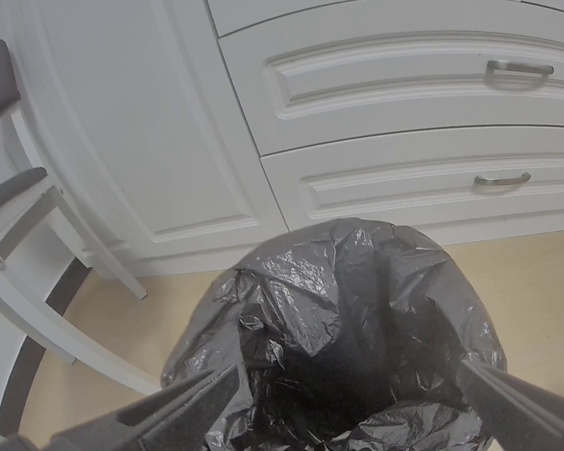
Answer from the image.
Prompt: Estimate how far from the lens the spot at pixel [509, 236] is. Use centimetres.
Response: About 36.5 centimetres.

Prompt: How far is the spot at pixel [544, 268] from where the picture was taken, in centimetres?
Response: About 28.5 centimetres.

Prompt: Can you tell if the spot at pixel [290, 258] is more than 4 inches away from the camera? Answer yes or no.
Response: Yes.

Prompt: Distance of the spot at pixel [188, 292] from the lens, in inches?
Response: About 23.9 inches.

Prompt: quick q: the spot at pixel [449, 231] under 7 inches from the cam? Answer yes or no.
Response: No.

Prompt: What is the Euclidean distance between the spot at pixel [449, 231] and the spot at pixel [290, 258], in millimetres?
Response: About 370 millimetres.

